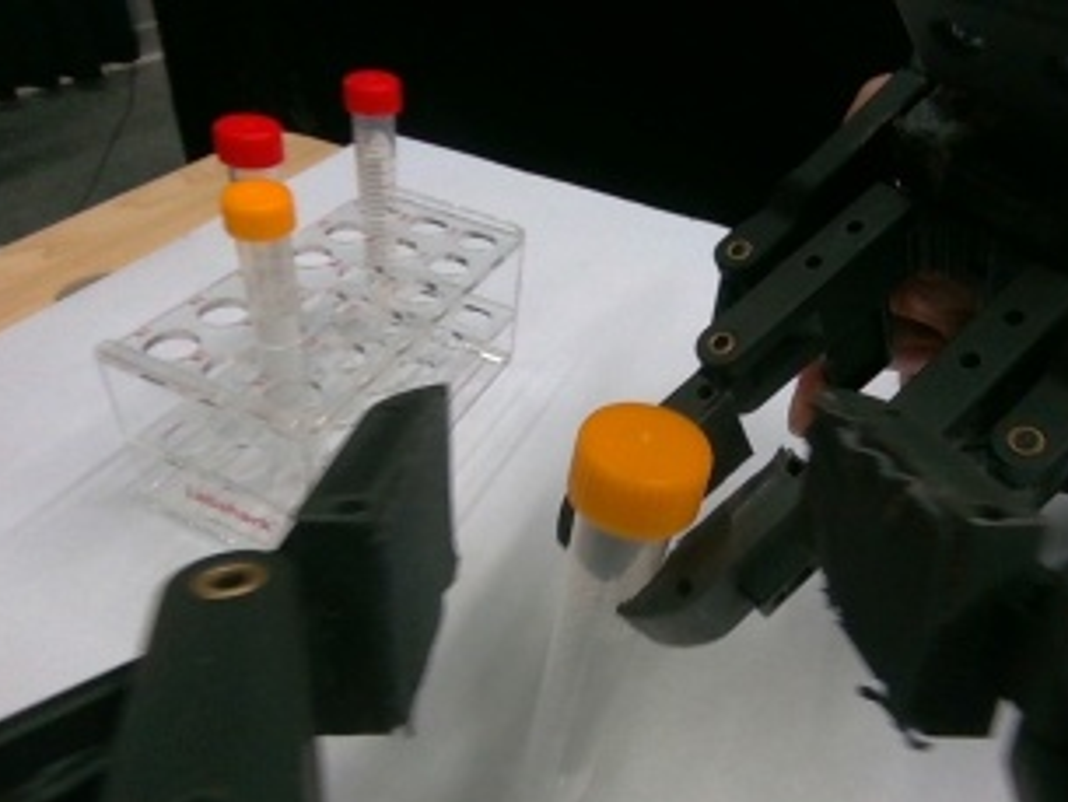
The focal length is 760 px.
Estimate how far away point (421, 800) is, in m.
0.217
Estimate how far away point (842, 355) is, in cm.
17.3
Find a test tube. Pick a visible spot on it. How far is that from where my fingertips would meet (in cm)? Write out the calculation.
Where the fingertips would meet: pixel (625, 472), depth ≈ 11.4 cm
Test tube: pixel (257, 211), depth ≈ 22.2 cm
Ahead = object depth − fingertip depth = 22.2 − 11.4 = 10.8 cm
Right of the fingertips ≈ -9.8 cm
Down from the fingertips ≈ -6.9 cm
Distance = √(ahead² + right² + down²) = √(10.8² + (-9.8)² + (-6.9)²) = 16.1 cm
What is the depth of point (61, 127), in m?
1.961
